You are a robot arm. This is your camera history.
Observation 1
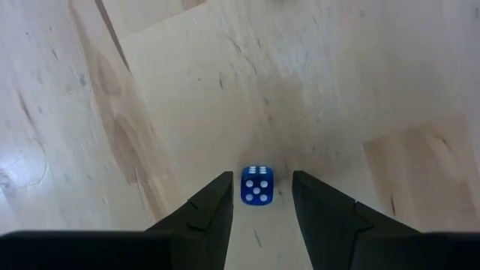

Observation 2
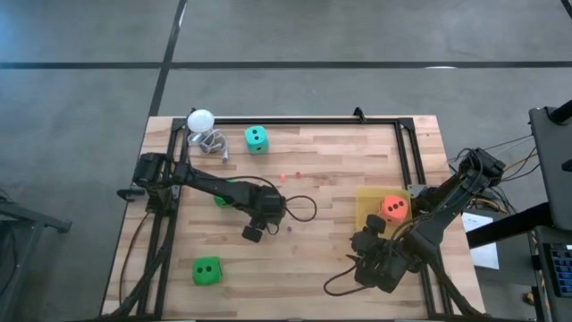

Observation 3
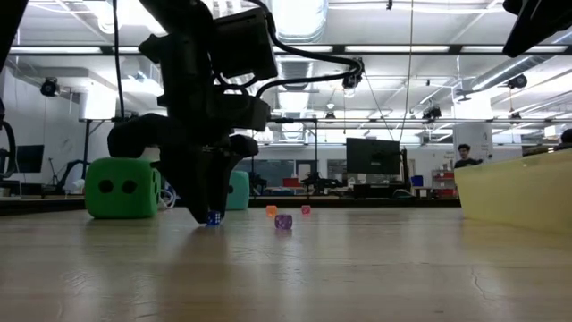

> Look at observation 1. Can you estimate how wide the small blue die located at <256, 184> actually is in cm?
1.4 centimetres
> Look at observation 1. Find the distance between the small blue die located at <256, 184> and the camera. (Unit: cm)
10.6 centimetres
